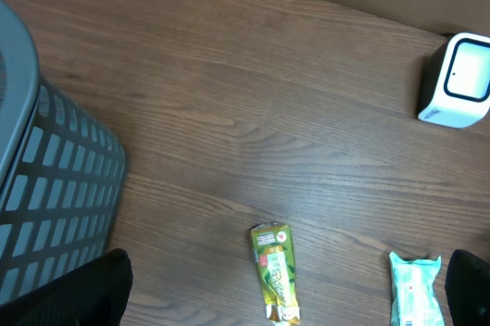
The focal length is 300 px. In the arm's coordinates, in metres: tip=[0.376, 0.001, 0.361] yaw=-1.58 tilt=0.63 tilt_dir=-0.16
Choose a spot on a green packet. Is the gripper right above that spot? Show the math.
Green packet: pixel (270, 233)
Where the gripper would land: (256, 223)
Error right in the image ≈ 0.018 m
Error up in the image ≈ -0.013 m
Image right, in the arm's axes = (cos(yaw), sin(yaw)) = (cos(-1.58), sin(-1.58)) = (-0.009, -1.000)
Image up, in the arm's axes = (-sin(yaw), cos(yaw)) = (1.000, -0.009)
Move = error right × image right + error up × image up = 0.018 × (-0.009, -1.000) + (-0.013) × (1.000, -0.009) = (-0.013, -0.018) m
Goal = tip + move = (0.376, 0.001) + (-0.013, -0.018) = (0.363, -0.017) m
Length of the move = √((-0.013)² + (-0.018)²) = 0.022 m
Lined up (within 0.02 m)? 0.022 ≥ 0.02, so no
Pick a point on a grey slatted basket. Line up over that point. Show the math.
Grey slatted basket: pixel (56, 164)
Where the gripper would land: (256, 223)
Error right in the image ≈ -0.176 m
Error up in the image ≈ 0.055 m
Image right, in the arm's axes = (cos(yaw), sin(yaw)) = (cos(-1.58), sin(-1.58)) = (-0.009, -1.000)
Image up, in the arm's axes = (-sin(yaw), cos(yaw)) = (1.000, -0.009)
Move = error right × image right + error up × image up = -0.176 × (-0.009, -1.000) + 0.055 × (1.000, -0.009) = (0.057, 0.176) m
Goal = tip + move = (0.376, 0.001) + (0.057, 0.176) = (0.433, 0.177) m
Length of the move = √(0.057² + 0.176²) = 0.185 m
Lined up already (within 0.02 m)? 0.185 ≥ 0.02, so no
